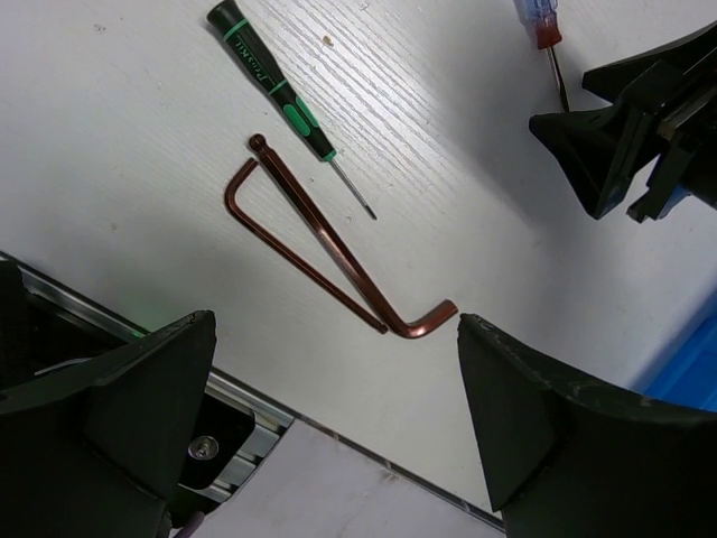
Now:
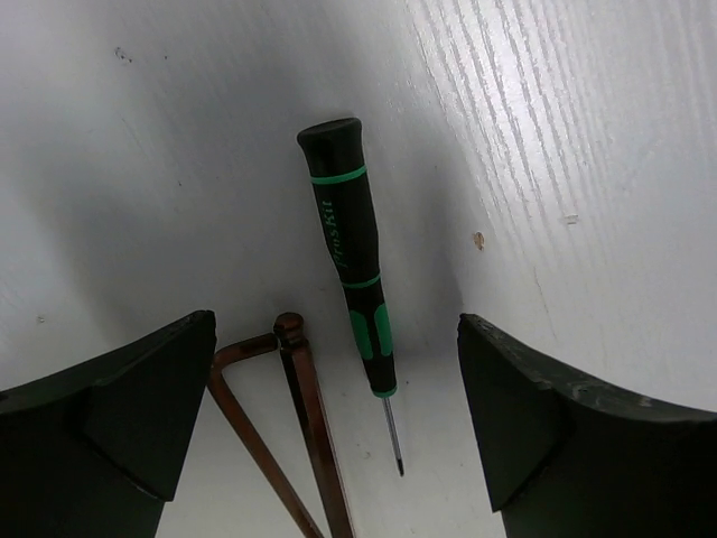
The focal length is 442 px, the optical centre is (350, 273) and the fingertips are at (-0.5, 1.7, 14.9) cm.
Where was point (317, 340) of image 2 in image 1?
[278, 147]
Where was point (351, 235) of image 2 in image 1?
[259, 56]
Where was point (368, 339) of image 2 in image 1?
[301, 119]
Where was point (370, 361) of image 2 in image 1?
[309, 136]
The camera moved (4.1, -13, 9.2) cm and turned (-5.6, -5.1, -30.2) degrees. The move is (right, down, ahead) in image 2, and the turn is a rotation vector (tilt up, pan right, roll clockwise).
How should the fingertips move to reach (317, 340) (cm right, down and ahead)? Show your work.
Match in image 1: (278, 147)
Lens distortion: small
Corrected for the turn = (278, 147) rotated by (5.6, 5.1, 30.2) degrees = (401, 91)
Disparity in y = 91 - 340 = -249 px
Pixels from centre = 91 - 273 = -182 px
Depth = (focal length * move down - pixels from centre * move ahead) / disparity = (442 * (-13) - (-182) * 9.2) / (-249) = (-5746 - (-1674.4)) / (-249) = -4071.6 / (-249) = 16.4 cm
Right of the camera = (x - centre x) * depth / focal length = (317 - 350) * 16.4 / 442 = -1.2 cm
Down from the camera = (y - centre y) * depth / focal length = (340 - 273) * 16.4 / 442 = 2.5 cm
From the fingertips = (right, down, depth) - fingertips = (-1.2, 2.5, 16.4) - (-0.5, 1.7, 14.9) = (-0.7, 0.8, 1.5) cm
If I closed now, would that point be between the fingertips? maybe
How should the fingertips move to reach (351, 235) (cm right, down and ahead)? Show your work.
Match in image 1: (259, 56)
Lens distortion: small
Corrected for the turn = (259, 56) rotated by (5.6, 5.1, 30.2) degrees = (433, -5)
Disparity in y = -5 - 235 = -240 px
Pixels from centre = -5 - 273 = -278 px
Depth = (focal length * move down - pixels from centre * move ahead) / disparity = (442 * (-13) - (-278) * 9.2) / (-240) = (-5746 - (-2557.6)) / (-240) = -3188.4 / (-240) = 13.3 cm
Right of the camera = (x - centre x) * depth / focal length = (351 - 350) * 13.3 / 442 = 0.0 cm
Down from the camera = (y - centre y) * depth / focal length = (235 - 273) * 13.3 / 442 = -1.1 cm
From the fingertips = (right, down, depth) - fingertips = (0.0, -1.1, 13.3) - (-0.5, 1.7, 14.9) = (0.5, -2.8, -1.6) cm
If I closed now, would that point be between the fingertips? no
